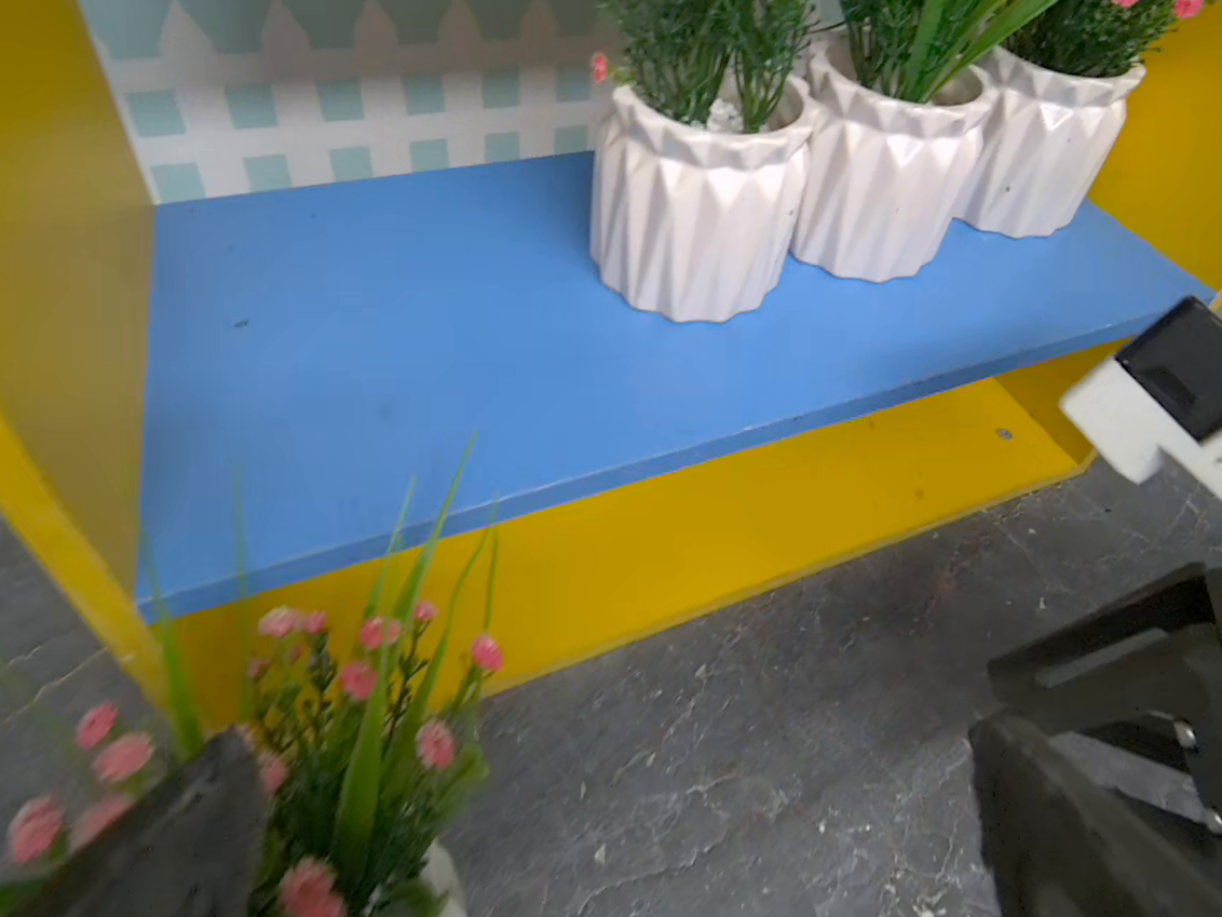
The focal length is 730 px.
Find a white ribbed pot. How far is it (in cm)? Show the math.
Position in the image: (693, 200)
Endpoints: (592, 188), (798, 204)
Size in the image = sqrt((798 - 592)^2 + (204 - 188)^2) = 207 px
Physical size ≈ 8.4 cm
Depth = focal length * physical size / size in the image = 730 * 8.4 / 207 = 29.6 cm
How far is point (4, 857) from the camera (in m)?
0.281
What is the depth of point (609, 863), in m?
0.299
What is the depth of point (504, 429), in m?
0.266
